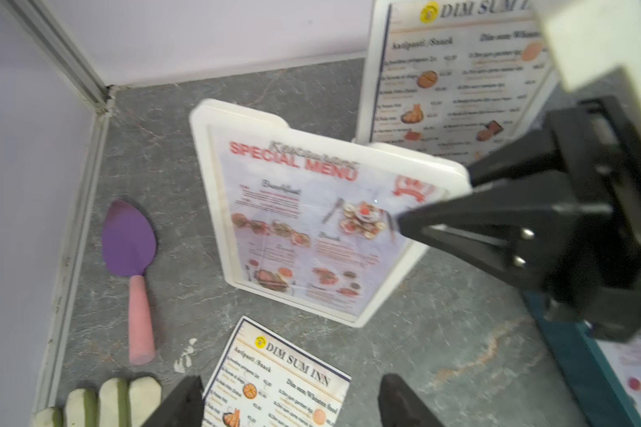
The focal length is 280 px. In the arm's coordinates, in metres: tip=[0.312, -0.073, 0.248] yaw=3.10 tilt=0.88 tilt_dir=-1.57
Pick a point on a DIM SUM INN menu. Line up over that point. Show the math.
DIM SUM INN menu: at (274, 395)
Going straight down, the gripper lands at: (297, 373)
Error right in the image ≈ -0.025 m
Error up in the image ≈ -0.020 m
Image right, in the arm's axes = (cos(yaw), sin(yaw)) = (cos(3.10), sin(3.10)) = (-0.999, 0.042)
Image up, in the arm's axes = (-sin(yaw), cos(yaw)) = (-0.042, -0.999)
Move = error right × image right + error up × image up = -0.025 × (-0.999, 0.042) + (-0.020) × (-0.042, -0.999) = (0.026, 0.019) m
Target = tip + move = (0.312, -0.073) + (0.026, 0.019) = (0.338, -0.054) m
Distance to move = √(0.026² + 0.019²) = 0.032 m
Lined up before moving (within 0.02 m)? 0.032 ≥ 0.02, so no
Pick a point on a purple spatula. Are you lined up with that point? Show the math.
Purple spatula: at (128, 235)
Going straight down, the gripper lands at: (297, 373)
Error right in the image ≈ -0.229 m
Error up in the image ≈ 0.163 m
Image right, in the arm's axes = (cos(yaw), sin(yaw)) = (cos(3.10), sin(3.10)) = (-0.999, 0.042)
Image up, in the arm's axes = (-sin(yaw), cos(yaw)) = (-0.042, -0.999)
Move = error right × image right + error up × image up = -0.229 × (-0.999, 0.042) + 0.163 × (-0.042, -0.999) = (0.222, -0.172) m
Target = tip + move = (0.312, -0.073) + (0.222, -0.172) = (0.534, -0.245) m
Distance to move = √(0.222² + (-0.172)²) = 0.281 m
Lined up (within 0.02 m)? 0.281 ≥ 0.02, so no
